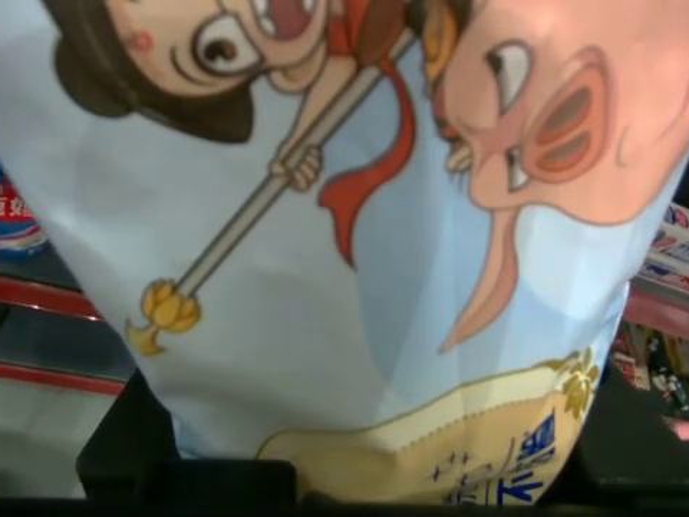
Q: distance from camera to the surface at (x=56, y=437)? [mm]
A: approximately 948 millimetres
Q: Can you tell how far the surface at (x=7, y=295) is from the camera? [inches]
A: approximately 25.2 inches
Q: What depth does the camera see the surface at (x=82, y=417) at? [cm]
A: approximately 98.0 centimetres
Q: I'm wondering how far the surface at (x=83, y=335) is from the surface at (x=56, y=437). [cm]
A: approximately 21.4 centimetres
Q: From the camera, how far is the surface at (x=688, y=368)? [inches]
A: approximately 50.1 inches
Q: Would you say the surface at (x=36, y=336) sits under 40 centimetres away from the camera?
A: nope
